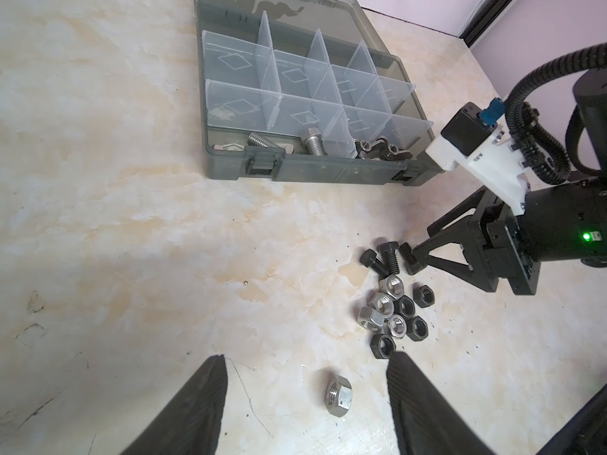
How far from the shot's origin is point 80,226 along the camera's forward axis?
0.688 ft

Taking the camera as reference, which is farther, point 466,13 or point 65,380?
point 466,13

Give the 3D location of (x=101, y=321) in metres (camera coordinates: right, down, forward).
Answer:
(-0.145, 0.063, 0.194)

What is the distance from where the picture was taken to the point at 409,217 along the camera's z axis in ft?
1.151

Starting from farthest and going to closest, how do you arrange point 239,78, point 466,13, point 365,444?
point 466,13 → point 239,78 → point 365,444

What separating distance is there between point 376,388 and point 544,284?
34.2 centimetres

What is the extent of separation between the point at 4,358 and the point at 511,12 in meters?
1.021

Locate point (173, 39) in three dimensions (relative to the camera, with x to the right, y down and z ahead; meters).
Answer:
(-0.157, -0.213, 0.315)

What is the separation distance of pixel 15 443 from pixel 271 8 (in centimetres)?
52.6

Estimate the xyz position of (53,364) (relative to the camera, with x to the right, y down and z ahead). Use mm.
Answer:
(-164, 84, 176)

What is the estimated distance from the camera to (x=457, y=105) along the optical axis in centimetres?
52.5

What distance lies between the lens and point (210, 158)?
0.757 ft

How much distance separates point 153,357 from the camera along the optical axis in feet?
0.646

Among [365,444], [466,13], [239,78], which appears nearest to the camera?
[365,444]

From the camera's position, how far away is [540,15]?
59.1 cm

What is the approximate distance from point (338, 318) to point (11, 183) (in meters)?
0.289

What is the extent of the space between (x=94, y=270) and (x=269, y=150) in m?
0.166

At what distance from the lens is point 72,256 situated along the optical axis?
7.91 inches

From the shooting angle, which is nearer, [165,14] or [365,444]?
[365,444]

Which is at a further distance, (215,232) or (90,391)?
(215,232)

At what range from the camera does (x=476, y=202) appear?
0.893 feet

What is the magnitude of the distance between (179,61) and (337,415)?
0.379 metres

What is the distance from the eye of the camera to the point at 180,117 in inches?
11.01
